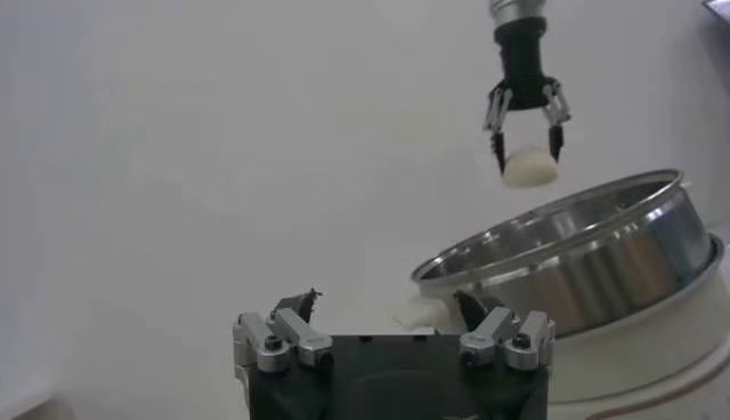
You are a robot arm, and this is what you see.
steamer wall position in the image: 594,257
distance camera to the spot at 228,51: 0.677 m.
